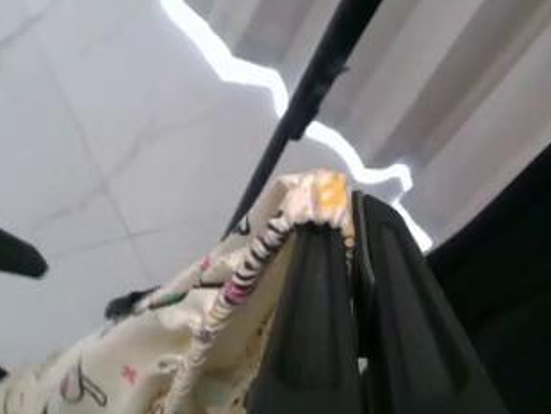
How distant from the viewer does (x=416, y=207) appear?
1.272 metres

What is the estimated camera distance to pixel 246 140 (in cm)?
138.9

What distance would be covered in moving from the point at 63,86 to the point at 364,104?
2.210 ft

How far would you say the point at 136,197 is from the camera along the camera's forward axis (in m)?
1.224

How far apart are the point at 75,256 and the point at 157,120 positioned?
1.272 ft

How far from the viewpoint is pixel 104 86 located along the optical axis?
1.350m

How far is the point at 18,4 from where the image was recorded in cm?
139.9

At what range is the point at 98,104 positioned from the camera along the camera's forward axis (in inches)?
51.98

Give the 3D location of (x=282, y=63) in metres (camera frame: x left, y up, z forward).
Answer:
(-0.023, 0.379, 1.550)

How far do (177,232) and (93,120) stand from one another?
322mm

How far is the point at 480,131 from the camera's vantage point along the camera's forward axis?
1089 mm

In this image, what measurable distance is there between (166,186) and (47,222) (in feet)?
0.831

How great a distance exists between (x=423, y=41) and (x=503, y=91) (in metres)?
0.206

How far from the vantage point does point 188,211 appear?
1246 mm

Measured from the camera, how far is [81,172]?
1.215 meters

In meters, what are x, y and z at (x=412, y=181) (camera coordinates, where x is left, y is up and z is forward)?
(-0.304, 0.057, 1.268)

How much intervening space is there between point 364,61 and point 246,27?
392 millimetres

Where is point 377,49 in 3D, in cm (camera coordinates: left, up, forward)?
(-22.3, 34.3, 126.5)
